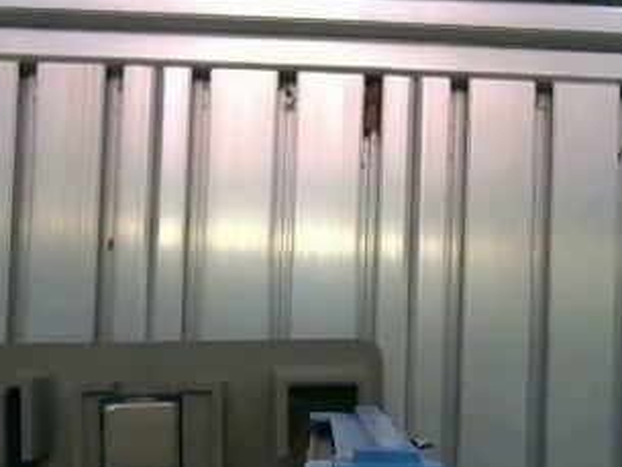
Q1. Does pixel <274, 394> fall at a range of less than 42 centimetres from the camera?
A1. yes

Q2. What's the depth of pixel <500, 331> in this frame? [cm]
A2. 37.1

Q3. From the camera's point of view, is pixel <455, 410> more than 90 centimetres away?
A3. no

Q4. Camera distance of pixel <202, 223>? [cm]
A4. 37.7

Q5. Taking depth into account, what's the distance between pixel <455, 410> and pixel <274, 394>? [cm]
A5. 9.4

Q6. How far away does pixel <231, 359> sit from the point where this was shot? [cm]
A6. 35.8

